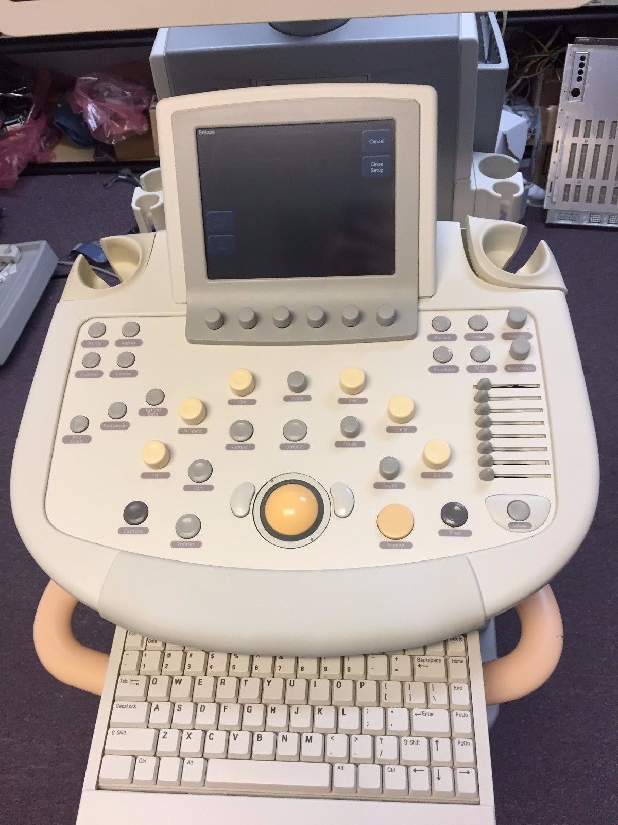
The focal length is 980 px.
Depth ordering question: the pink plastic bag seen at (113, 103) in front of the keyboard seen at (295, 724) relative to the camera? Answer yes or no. no
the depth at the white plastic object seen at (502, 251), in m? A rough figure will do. around 1.01 meters
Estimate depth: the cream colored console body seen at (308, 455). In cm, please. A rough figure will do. around 84 centimeters
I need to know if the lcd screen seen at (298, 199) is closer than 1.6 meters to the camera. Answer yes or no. yes
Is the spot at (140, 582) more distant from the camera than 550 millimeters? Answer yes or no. yes
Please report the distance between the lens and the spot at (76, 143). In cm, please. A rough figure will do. around 212 centimeters
